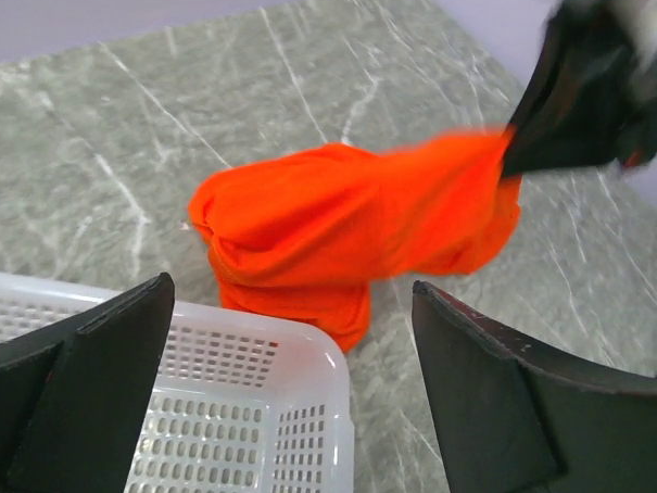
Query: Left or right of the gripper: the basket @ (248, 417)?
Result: left
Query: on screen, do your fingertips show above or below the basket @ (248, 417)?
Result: above
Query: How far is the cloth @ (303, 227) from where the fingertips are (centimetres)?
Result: 17.5 cm
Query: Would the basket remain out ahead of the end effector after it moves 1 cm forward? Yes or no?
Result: yes
